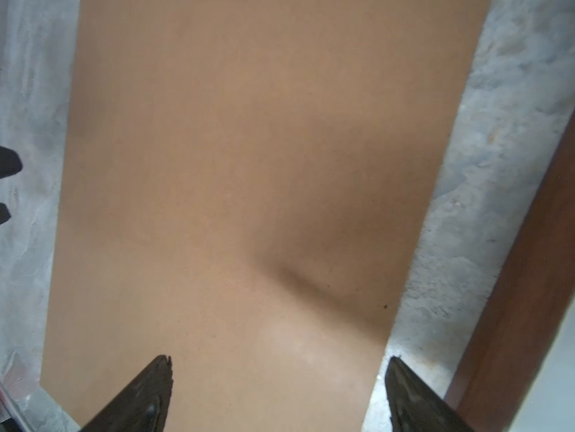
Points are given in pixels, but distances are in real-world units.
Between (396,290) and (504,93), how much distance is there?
0.292 feet

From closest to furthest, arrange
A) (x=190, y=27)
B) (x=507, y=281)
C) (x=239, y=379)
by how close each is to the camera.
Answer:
(x=507, y=281)
(x=239, y=379)
(x=190, y=27)

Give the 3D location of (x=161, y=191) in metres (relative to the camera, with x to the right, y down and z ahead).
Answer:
(-0.095, -0.016, 0.181)

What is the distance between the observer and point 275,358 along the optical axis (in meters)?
0.139

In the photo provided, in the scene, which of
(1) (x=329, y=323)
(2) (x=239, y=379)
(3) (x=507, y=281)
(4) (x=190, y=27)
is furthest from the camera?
(4) (x=190, y=27)

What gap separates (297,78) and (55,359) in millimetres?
346

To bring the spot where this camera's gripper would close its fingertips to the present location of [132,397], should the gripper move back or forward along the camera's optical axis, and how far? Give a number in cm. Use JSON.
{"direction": "back", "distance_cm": 2.3}

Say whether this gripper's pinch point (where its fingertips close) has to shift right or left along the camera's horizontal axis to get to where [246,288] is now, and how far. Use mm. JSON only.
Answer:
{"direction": "left", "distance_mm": 22}

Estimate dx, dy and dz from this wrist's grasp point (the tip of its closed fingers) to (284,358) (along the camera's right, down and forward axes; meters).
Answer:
(0.002, 0.022, 0.046)

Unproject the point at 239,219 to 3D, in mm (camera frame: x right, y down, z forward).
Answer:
(-31, 3, 151)

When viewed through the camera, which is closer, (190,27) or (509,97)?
(509,97)

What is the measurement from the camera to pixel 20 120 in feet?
0.896

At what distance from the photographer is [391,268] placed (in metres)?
0.118

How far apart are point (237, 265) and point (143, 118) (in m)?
0.133

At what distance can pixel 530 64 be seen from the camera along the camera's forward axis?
0.336ft

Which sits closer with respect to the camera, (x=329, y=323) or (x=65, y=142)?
(x=329, y=323)

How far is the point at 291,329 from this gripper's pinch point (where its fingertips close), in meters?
0.046

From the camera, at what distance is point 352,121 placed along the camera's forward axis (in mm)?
127

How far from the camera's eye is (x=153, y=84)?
0.607 ft

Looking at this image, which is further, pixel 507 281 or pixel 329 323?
pixel 329 323

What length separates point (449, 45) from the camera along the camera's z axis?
4.44 inches

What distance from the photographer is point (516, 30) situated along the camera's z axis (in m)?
0.105

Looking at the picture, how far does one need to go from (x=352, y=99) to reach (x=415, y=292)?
9.4 cm

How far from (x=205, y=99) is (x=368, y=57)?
0.102 metres

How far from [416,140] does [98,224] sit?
0.252 meters

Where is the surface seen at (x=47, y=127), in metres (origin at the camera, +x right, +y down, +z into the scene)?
(-0.248, -0.086, 0.249)

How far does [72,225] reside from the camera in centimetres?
22.8
